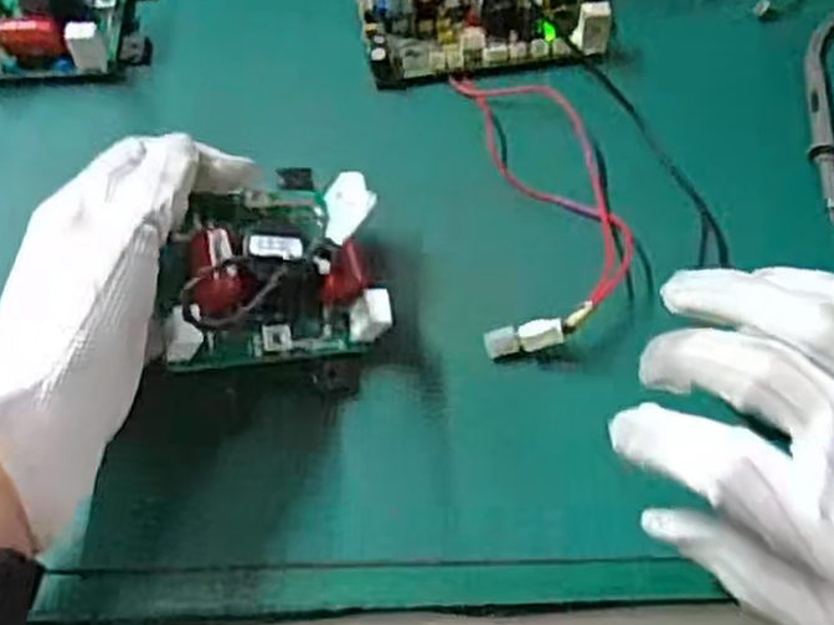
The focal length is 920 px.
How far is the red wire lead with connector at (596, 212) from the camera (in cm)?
42.2
